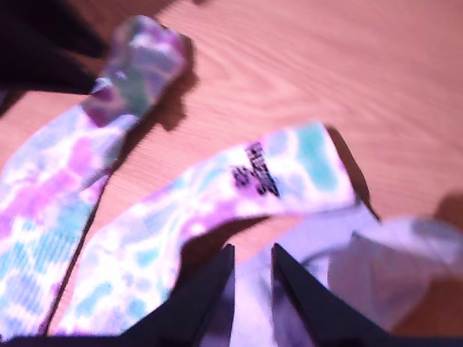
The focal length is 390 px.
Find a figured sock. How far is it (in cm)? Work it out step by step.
Position in the image: (288, 172)
Opposite edges: (73, 295), (335, 150)
Apparent size = √((335 - 73)² + (295 - 150)²) = 299 px
Physical size ≈ 20.3 cm
Distance from the camera = focal length · physical size / apparent size = 390 · 20.3 / 299 = 26.5 cm
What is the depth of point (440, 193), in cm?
24.5
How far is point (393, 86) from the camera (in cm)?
26.8
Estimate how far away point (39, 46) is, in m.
0.20
